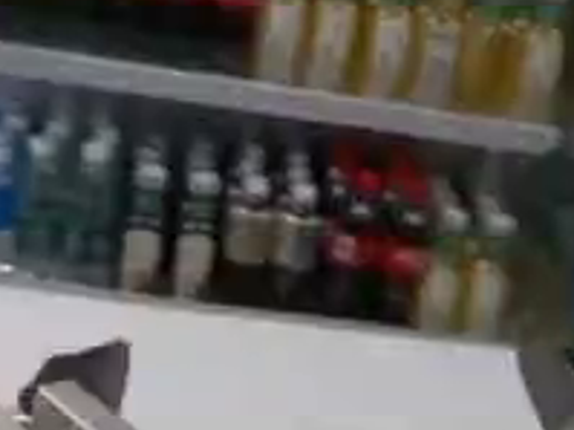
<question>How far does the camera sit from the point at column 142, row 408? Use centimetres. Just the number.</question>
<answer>45.6</answer>
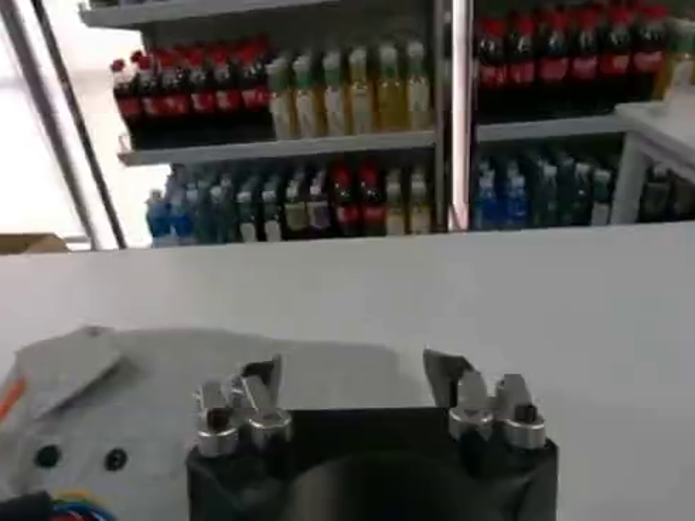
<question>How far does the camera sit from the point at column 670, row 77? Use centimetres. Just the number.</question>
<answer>112.4</answer>
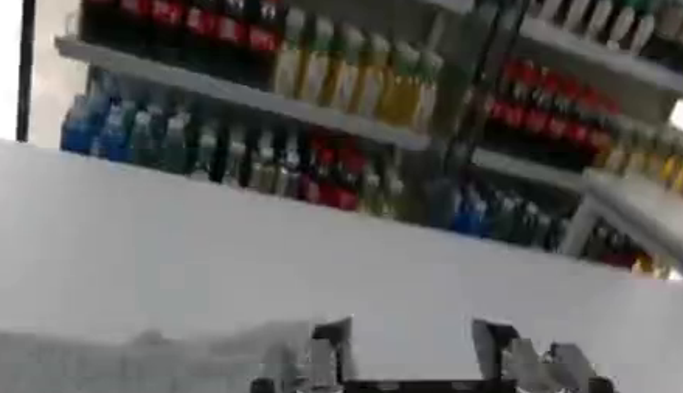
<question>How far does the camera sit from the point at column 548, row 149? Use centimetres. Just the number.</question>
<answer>143.8</answer>
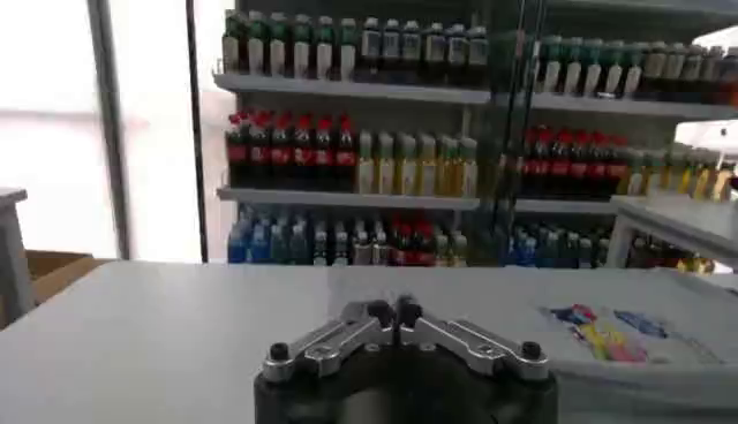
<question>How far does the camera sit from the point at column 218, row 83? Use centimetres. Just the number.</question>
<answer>120.0</answer>
